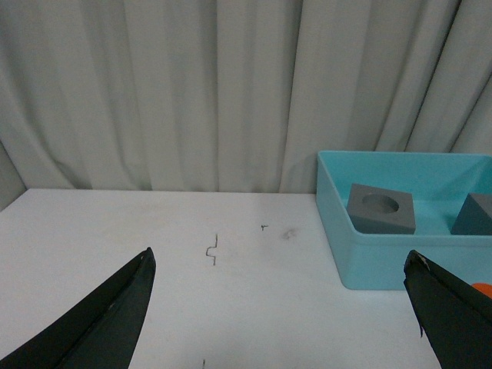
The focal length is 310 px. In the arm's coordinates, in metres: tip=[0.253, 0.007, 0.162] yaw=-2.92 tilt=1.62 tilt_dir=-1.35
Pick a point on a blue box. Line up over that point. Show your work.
Blue box: at (359, 257)
Where the gripper would land: below the picture
Error right in the picture ~ 0.136 m
Error up in the picture ~ 0.208 m
Picture right, in the arm's axes = (cos(yaw), sin(yaw)) = (cos(-2.92), sin(-2.92)) = (-0.976, -0.220)
Picture up, in the arm's axes = (-sin(yaw), cos(yaw)) = (0.220, -0.976)
Move = error right * picture right + error up * picture up = 0.136 * (-0.976, -0.220) + 0.208 * (0.220, -0.976) = (-0.087, -0.233) m
Target = tip + move = (0.253, 0.007) + (-0.087, -0.233) = (0.166, -0.226) m
Distance to move = sqrt((-0.087)**2 + (-0.233)**2) = 0.249 m
Lined up already (within 0.02 m)? 0.249 >= 0.02, so no
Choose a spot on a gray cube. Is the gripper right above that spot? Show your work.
Gray cube: at (378, 211)
Where the gripper would land: below the picture
Error right in the picture ~ 0.189 m
Error up in the picture ~ 0.294 m
Picture right, in the arm's axes = (cos(yaw), sin(yaw)) = (cos(-2.92), sin(-2.92)) = (-0.976, -0.220)
Picture up, in the arm's axes = (-sin(yaw), cos(yaw)) = (0.220, -0.976)
Move = error right * picture right + error up * picture up = 0.189 * (-0.976, -0.220) + 0.294 * (0.220, -0.976) = (-0.120, -0.329) m
Target = tip + move = (0.253, 0.007) + (-0.120, -0.329) = (0.133, -0.322) m
Distance to move = sqrt((-0.120)**2 + (-0.329)**2) = 0.350 m
Lined up (within 0.02 m)? 0.350 >= 0.02, so no
